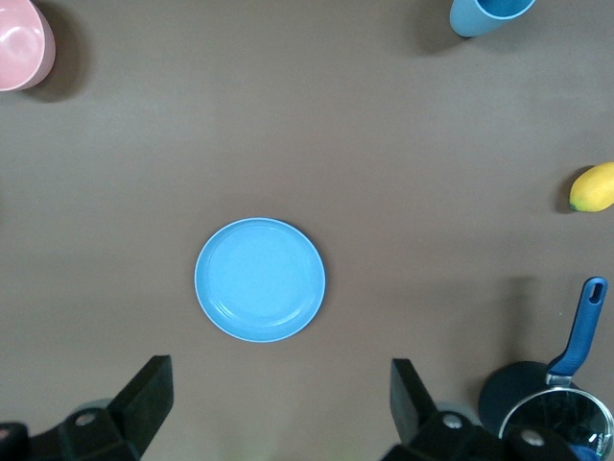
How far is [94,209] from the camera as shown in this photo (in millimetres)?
570

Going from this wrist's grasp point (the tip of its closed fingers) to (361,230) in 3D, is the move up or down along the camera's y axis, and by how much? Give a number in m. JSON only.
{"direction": "up", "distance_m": 0.061}

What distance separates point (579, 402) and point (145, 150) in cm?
74.8

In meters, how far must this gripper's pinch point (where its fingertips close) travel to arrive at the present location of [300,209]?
0.413

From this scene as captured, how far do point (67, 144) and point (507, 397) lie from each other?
0.765m

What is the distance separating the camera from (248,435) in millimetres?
636

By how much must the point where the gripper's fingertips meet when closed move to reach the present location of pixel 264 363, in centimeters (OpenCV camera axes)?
(-6.4, 15.7, 44.8)

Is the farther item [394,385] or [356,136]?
[356,136]

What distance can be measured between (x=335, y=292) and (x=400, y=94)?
1.024 ft

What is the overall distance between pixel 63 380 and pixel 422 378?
0.604 metres

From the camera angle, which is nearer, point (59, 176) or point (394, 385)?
point (394, 385)

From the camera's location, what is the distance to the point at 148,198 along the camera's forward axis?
56.6cm

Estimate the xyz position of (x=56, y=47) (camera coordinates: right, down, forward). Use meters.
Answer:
(-0.366, -0.266, 0.531)

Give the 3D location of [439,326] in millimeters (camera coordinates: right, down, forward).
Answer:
(210, 151, 596)

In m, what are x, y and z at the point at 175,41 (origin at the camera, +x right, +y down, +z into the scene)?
(-0.192, -0.271, 0.526)

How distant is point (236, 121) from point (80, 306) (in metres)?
0.393

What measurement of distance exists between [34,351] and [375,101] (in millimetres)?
683

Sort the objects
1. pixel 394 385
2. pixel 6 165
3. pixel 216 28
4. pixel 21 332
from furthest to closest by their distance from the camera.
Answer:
pixel 21 332, pixel 6 165, pixel 216 28, pixel 394 385

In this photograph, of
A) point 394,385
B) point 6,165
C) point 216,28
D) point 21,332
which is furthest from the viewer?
point 21,332

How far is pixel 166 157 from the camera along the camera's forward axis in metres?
0.555

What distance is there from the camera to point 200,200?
0.565 meters

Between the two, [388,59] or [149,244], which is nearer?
[388,59]

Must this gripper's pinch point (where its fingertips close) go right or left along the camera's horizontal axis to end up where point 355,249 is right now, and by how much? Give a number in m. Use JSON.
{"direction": "right", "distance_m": 0.082}

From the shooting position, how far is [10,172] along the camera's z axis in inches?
22.10

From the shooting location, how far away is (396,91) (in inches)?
21.00

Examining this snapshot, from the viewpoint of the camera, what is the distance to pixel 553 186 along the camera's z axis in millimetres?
554

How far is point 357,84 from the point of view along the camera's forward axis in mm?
532
